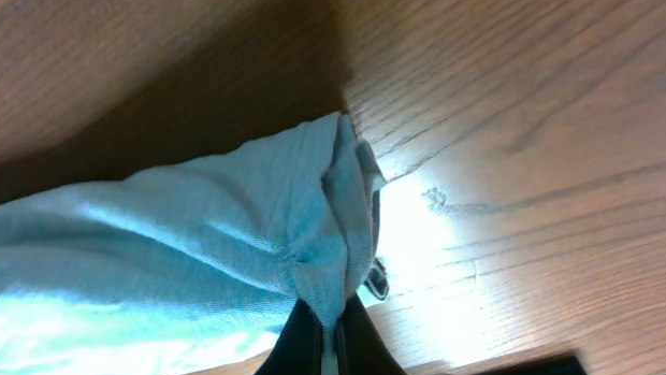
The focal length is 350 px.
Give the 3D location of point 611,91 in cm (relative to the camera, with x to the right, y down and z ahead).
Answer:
(13.7, -4.7, 17.3)

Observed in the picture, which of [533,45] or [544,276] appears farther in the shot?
[544,276]

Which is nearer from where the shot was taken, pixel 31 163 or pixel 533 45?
pixel 533 45

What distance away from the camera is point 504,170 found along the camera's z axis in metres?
0.20

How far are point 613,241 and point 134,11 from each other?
300mm

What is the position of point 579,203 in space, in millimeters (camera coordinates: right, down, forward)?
(146, 10, 207)

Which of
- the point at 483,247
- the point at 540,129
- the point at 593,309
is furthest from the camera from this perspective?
the point at 593,309

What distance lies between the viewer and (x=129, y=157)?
7.73 inches

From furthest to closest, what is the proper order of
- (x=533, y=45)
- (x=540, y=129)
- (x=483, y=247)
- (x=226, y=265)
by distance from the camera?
1. (x=483, y=247)
2. (x=540, y=129)
3. (x=533, y=45)
4. (x=226, y=265)

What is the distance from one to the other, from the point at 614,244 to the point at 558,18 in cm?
15.2

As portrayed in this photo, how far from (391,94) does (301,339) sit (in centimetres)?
13.8

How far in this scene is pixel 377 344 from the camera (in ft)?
0.21

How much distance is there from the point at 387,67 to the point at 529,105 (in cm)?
7.5

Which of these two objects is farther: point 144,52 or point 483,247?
point 483,247

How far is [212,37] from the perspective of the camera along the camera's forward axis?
162 mm

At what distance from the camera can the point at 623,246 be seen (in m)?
0.22

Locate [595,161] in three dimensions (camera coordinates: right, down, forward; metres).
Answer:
(0.144, -0.014, 0.193)

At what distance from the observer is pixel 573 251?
0.23 m

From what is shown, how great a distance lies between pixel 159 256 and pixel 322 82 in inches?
4.48

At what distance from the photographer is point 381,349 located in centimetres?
6.2

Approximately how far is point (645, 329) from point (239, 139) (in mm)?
325

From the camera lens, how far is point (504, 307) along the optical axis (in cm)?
25.6

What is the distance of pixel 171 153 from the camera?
0.638 feet
